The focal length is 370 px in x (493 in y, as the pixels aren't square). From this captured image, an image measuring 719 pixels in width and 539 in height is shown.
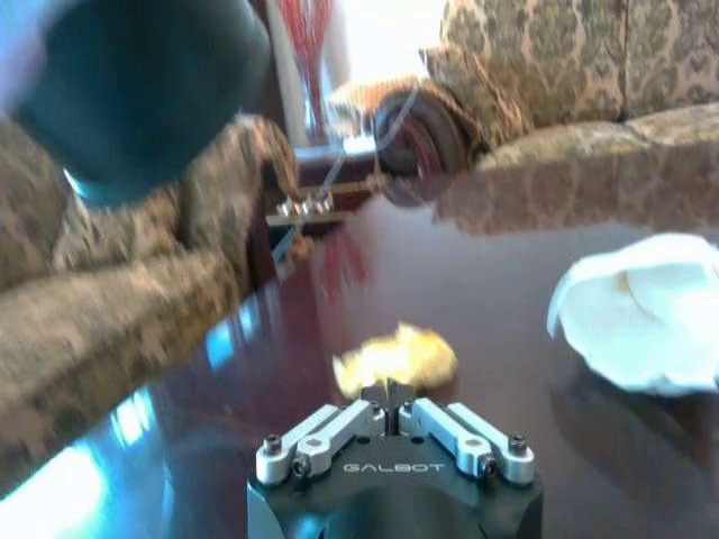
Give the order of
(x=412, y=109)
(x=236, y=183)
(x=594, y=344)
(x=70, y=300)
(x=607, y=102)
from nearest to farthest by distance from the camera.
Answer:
(x=594, y=344)
(x=70, y=300)
(x=236, y=183)
(x=412, y=109)
(x=607, y=102)

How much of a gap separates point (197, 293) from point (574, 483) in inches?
29.82

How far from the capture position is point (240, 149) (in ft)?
3.119

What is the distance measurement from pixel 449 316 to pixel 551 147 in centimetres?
104.4

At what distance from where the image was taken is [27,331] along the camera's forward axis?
24.66 inches

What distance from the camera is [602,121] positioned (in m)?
1.435

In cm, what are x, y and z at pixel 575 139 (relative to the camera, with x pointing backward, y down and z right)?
(-112.3, -31.1, 66.0)

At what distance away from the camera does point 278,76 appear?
2.448 meters

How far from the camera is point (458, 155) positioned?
1.232 metres

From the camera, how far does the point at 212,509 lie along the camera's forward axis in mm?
193

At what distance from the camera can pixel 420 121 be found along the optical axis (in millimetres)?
1229

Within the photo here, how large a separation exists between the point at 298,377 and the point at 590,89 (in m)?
1.653

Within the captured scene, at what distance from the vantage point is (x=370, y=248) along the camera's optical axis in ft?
1.512

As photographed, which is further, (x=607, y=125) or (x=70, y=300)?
(x=607, y=125)

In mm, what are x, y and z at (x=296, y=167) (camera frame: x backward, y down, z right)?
(-1142, -248, -211)

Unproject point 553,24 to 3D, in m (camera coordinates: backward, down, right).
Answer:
(-1.489, -0.770, 0.783)

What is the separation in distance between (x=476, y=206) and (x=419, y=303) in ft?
0.938

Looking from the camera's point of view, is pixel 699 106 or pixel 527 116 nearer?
pixel 699 106

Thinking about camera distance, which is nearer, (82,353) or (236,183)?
(82,353)

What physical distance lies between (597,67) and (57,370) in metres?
1.811

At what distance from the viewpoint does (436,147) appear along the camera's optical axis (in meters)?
1.235

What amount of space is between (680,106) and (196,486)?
179.4 centimetres

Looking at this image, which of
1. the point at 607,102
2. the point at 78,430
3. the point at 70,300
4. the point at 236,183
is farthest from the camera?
the point at 607,102
